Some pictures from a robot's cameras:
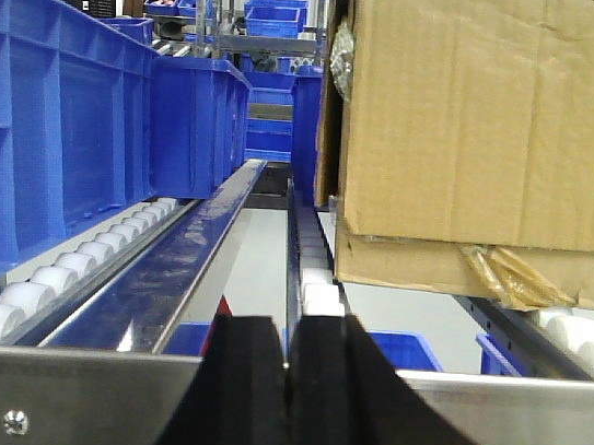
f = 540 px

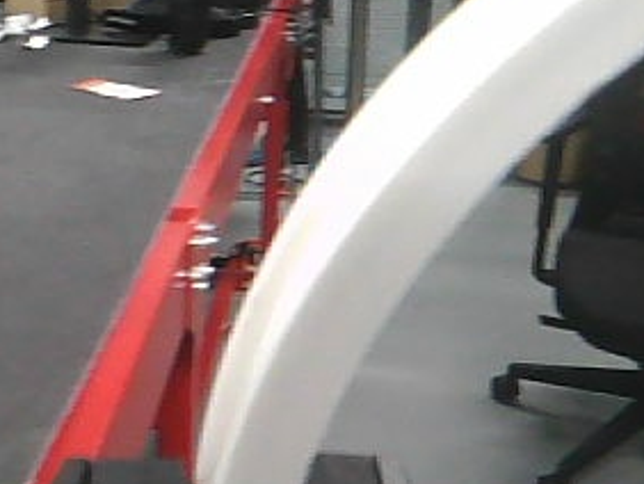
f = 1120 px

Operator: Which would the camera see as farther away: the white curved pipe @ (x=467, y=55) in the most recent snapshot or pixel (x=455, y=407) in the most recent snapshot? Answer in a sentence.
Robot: Pixel (x=455, y=407) in the most recent snapshot is the farther one.
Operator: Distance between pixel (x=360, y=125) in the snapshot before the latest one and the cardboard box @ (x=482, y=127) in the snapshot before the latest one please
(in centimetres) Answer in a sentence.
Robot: That's roughly 7.3 centimetres.
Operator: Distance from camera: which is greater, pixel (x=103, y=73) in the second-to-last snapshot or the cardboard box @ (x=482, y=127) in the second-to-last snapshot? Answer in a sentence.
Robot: That would be pixel (x=103, y=73) in the second-to-last snapshot.
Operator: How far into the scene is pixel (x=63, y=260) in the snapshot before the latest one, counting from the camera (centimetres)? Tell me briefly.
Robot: Roughly 40.1 centimetres from the viewpoint.
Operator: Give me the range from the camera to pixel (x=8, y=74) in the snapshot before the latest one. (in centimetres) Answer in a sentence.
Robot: I'd say 29.5 centimetres.
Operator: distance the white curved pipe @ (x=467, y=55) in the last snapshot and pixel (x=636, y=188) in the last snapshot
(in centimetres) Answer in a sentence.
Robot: It's about 230.9 centimetres.
